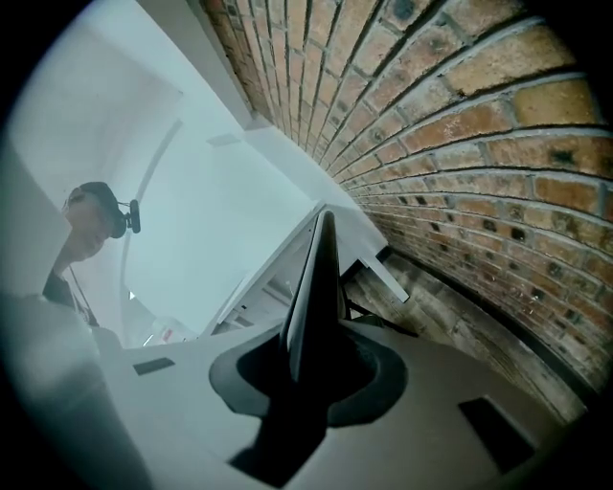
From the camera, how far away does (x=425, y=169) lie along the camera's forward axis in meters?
0.251

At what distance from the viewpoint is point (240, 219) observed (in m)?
1.001

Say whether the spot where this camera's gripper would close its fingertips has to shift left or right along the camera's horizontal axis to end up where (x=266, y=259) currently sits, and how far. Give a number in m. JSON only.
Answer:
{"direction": "left", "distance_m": 0.157}

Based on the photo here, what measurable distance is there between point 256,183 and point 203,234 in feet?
1.994

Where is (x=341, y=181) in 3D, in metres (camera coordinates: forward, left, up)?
(0.764, -0.182, 0.377)

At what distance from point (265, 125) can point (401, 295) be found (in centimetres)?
129.5

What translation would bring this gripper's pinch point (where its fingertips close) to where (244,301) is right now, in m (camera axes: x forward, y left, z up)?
(0.508, 0.295, -0.201)

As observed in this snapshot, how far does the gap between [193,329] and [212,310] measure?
1.615 ft

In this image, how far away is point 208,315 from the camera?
1.227 meters

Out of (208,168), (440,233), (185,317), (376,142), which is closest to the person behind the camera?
(376,142)

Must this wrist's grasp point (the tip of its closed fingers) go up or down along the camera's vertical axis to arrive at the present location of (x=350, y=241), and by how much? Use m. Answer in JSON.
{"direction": "up", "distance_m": 0.078}

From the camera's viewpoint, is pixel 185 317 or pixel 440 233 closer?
pixel 440 233

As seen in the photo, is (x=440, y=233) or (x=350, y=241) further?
(x=350, y=241)

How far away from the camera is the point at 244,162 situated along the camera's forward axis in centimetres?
89.2

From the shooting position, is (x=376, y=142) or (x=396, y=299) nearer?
(x=376, y=142)

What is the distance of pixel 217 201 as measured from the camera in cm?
95.9

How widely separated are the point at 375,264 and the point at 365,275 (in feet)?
1.788

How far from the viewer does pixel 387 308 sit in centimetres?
76.4

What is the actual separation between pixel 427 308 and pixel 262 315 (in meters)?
1.280

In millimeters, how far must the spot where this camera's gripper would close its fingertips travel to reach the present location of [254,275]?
502

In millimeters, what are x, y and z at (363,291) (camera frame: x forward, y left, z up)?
(1019, -406, -329)

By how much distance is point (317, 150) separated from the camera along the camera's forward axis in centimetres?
64.4

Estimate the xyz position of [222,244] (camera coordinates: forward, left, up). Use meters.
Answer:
(1.048, 0.693, 0.025)

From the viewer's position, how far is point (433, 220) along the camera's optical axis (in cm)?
36.9

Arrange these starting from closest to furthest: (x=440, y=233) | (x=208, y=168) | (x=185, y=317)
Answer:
1. (x=440, y=233)
2. (x=208, y=168)
3. (x=185, y=317)

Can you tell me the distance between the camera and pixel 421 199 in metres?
0.344

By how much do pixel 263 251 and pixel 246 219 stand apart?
270 mm
